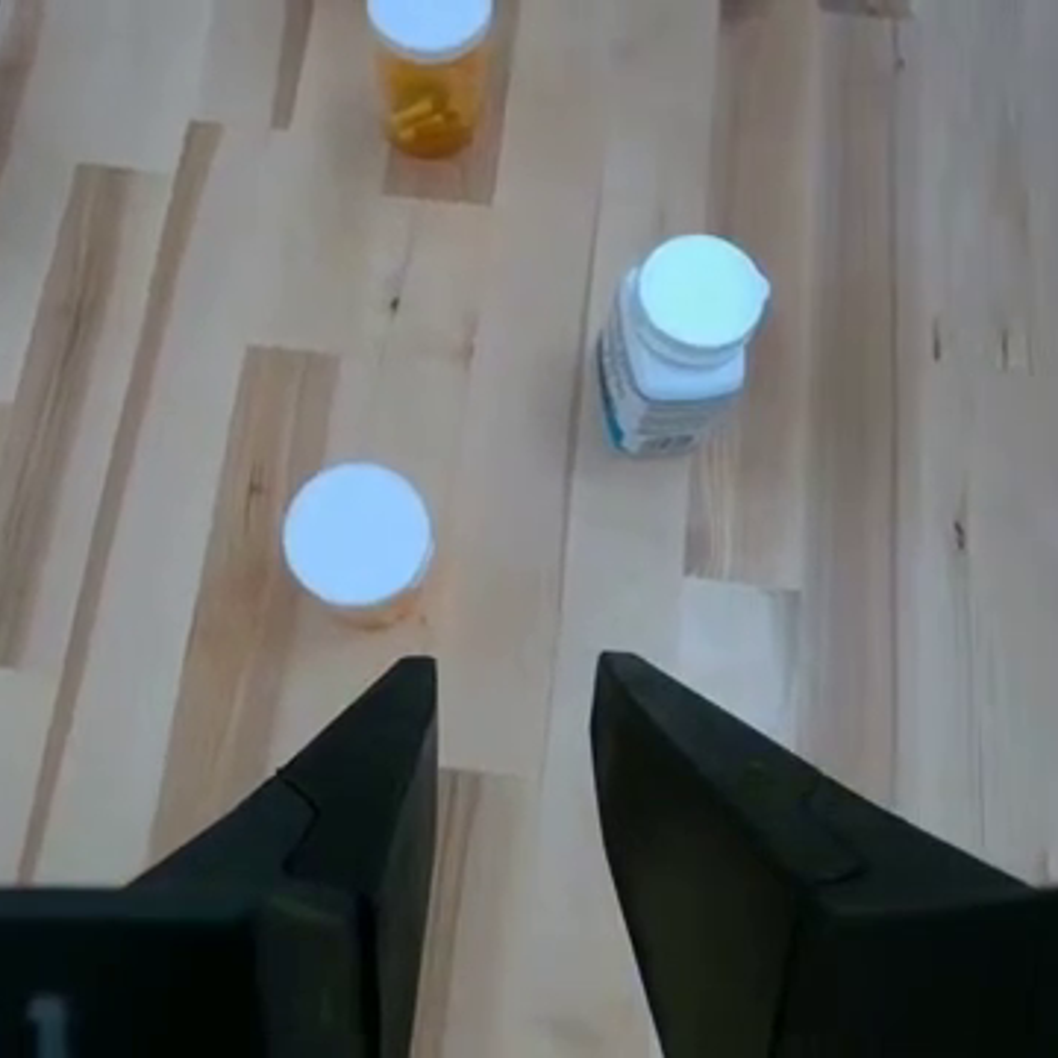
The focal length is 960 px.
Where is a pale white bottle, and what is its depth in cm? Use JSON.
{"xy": [692, 295], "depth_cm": 29.2}
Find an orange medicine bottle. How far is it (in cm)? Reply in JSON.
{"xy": [445, 72], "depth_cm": 35.4}
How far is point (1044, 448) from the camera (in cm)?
36.5
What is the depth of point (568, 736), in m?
0.341
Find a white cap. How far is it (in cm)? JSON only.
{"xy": [360, 530], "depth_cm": 29.3}
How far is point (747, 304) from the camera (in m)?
0.292
